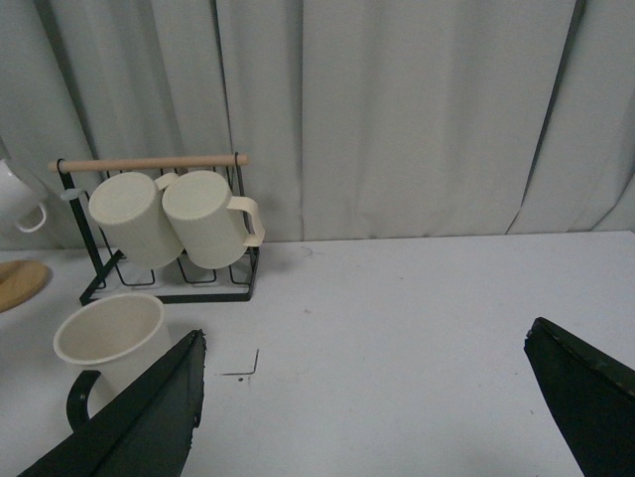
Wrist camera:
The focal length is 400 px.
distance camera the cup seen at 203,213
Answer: 0.421 m.
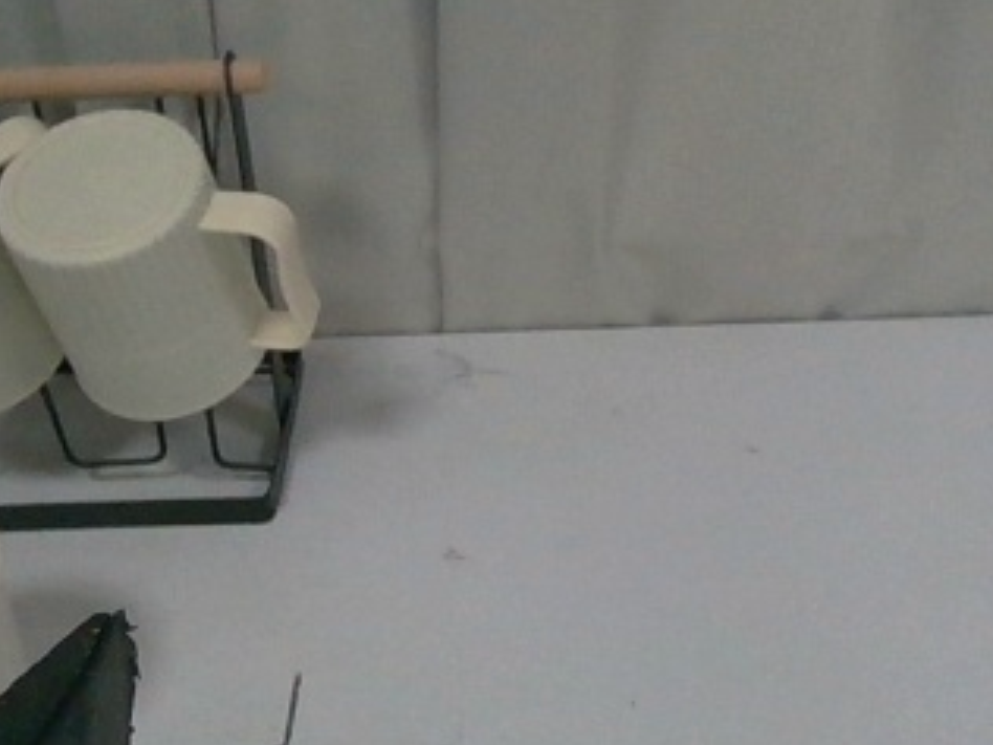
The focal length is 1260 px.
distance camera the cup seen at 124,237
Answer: 0.422 m.
